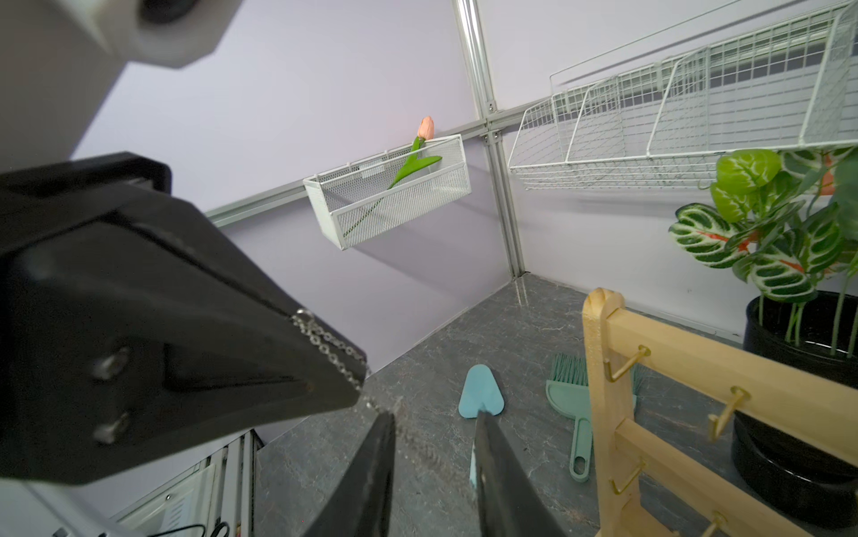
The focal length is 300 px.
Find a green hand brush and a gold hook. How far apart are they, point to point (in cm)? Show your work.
Green hand brush: at (567, 392), depth ~ 45.9 cm
Gold hook: at (716, 420), depth ~ 13.0 cm
Gap across the image ~ 14.9 cm
Depth gap = 45.9 - 13.0 = 32.9 cm
Total distance = sqrt(gap across the image**2 + depth gap**2) = sqrt(14.9**2 + 32.9**2) = 36.1 cm
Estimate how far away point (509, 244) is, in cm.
83.8
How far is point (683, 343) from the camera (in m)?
0.151
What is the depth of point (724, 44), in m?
0.361
